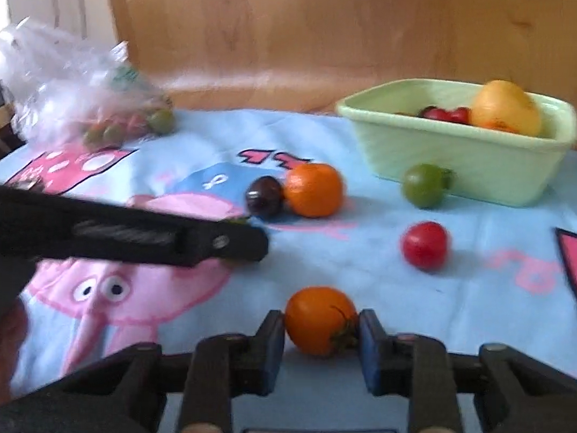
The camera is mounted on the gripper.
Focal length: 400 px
Horizontally in the photo, is the path from the red tomato near (x=425, y=245) to the plastic bag near (x=82, y=95) to the right or to the left?
[A] right
[B] left
Answer:
[B]
Where is the basin near (x=463, y=154) relative to the plum near (x=264, y=197) in the image, left or right?
[A] left
[B] right
Answer:
[B]
in the frame, does the orange tomato near (x=321, y=321) sit left or right of the green tomato near (x=424, y=186)?
[A] right
[B] left
Answer:
[B]
In the wrist camera image, does the orange tomato near (x=321, y=321) need to be moved right or left to be at the cloth near (x=490, y=289)?
[A] right
[B] left
Answer:
[A]
To bring the plastic bag near (x=82, y=95) over to the green tomato near (x=424, y=186), does the robot need to move it down or up in the image?
[A] down
[B] up
Answer:
[A]
Moving the cloth near (x=490, y=289) toward the basin near (x=463, y=154): up or down, as seen in the picture?
[A] up
[B] down
Answer:
[A]
